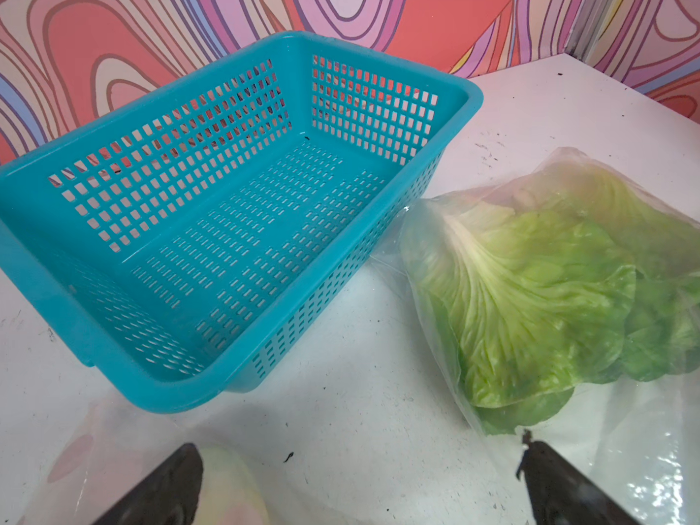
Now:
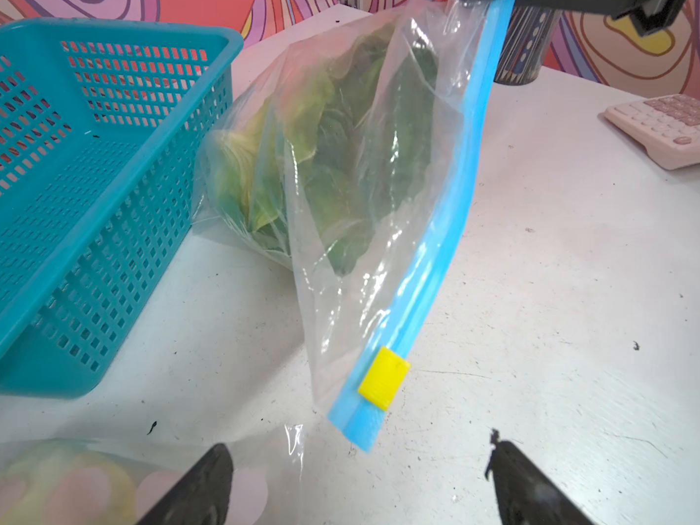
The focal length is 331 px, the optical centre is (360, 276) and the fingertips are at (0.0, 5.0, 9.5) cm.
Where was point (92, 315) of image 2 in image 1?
[280, 336]
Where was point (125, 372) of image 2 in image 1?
[280, 385]
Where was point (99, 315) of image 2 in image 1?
[284, 336]
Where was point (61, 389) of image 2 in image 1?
[239, 387]
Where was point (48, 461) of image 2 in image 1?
[220, 474]
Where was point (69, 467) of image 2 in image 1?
[235, 491]
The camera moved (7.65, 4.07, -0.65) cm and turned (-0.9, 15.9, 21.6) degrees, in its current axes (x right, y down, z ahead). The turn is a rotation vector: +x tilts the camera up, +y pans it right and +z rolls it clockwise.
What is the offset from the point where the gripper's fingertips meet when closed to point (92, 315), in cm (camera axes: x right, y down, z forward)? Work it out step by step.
In image 1: (280, 336)
Lens distortion: small
With the camera's turn undone = (280, 336) rotated by (0.9, -15.9, -21.6) degrees = (207, 383)
Parallax in x = 207 − 92 = 115 px
Pixels from centre = 207 − 360 = -153 px
Depth = (focal length × move right − pixels from centre × move ahead) ÷ parallax = (331 × 7.65 − (-153) × (-0.65)) ÷ 115 = (2532.15 − 99.45) ÷ 115 = 2432.7 ÷ 115 = 21.2 cm
Right of the camera = (x − centre x) × depth ÷ focal length = (92 − 360) × 21.2 ÷ 331 = -17.2 cm
Down from the camera = (y − centre y) × depth ÷ focal length = (315 − 276) × 21.2 ÷ 331 = 2.5 cm
Offset = (right, down, depth) − fingertips = (-17.2, 2.5, 21.2) − (0.0, 5.0, 9.5) = (-17.2, -2.5, 11.7) cm
Would closing now pinch that exact spot? no
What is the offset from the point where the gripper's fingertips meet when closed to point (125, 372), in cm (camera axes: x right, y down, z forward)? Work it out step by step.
In image 1: (280, 385)
Lens distortion: small
With the camera's turn undone = (280, 385) rotated by (0.9, -15.9, -21.6) degrees = (228, 431)
Parallax in x = 228 − 125 = 103 px
Pixels from centre = 228 − 360 = -132 px
Depth = (focal length × move right − pixels from centre × move ahead) ÷ parallax = (331 × 7.65 − (-132) × (-0.65)) ÷ 103 = (2532.15 − 85.8) ÷ 103 = 2446.35 ÷ 103 = 23.8 cm
Right of the camera ≈ -17.0 cm
Down from the camera ≈ 6.5 cm
Offset = (right, down, depth) − fingertips = (-17.0, 6.5, 23.8) − (0.0, 5.0, 9.5) = (-17.0, 1.5, 14.3) cm
Would closing now pinch that exact spot? no
